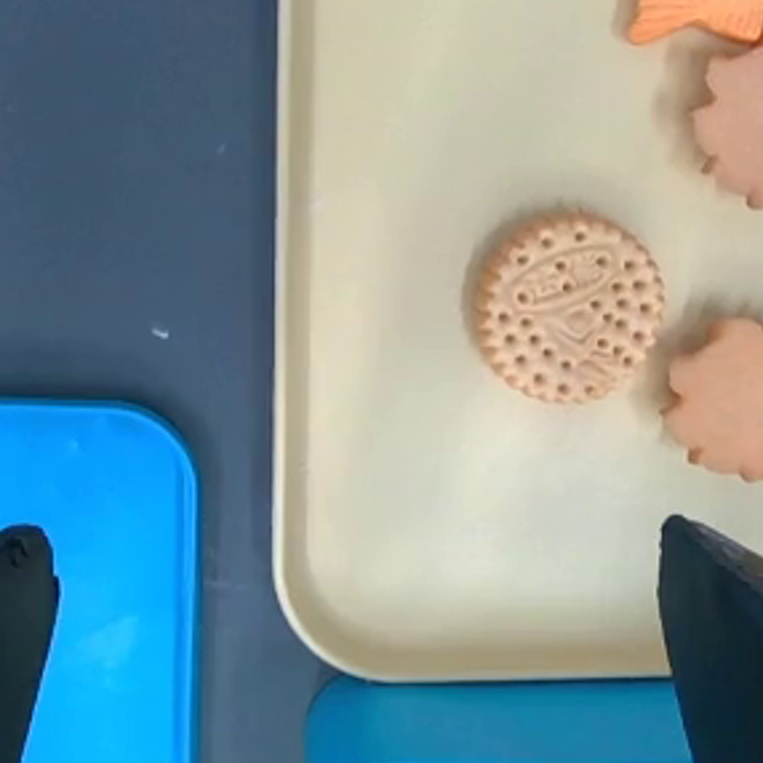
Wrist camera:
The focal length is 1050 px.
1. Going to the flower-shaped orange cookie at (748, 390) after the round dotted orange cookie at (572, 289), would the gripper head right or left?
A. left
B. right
B.
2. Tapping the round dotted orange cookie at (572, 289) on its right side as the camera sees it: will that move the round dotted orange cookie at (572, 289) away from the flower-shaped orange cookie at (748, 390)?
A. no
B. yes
B.
